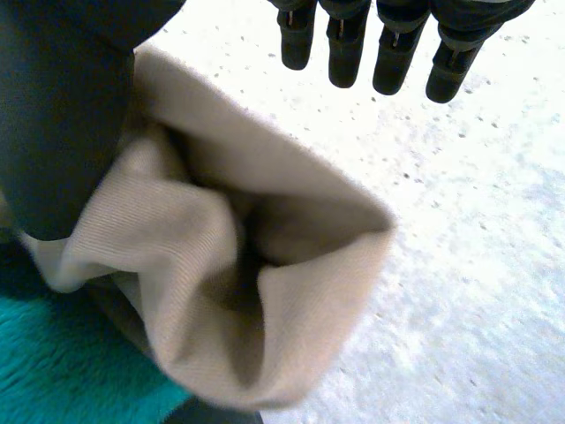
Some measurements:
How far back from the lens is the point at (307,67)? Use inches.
Its depth is about 22 inches.

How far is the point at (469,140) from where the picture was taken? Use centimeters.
54 centimeters or so.

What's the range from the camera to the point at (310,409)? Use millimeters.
Roughly 514 millimeters from the viewpoint.

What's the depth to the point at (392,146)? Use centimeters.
Close to 55 centimeters.

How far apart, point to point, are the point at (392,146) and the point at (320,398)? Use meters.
Looks like 0.40 meters.

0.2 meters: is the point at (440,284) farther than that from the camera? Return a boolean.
true

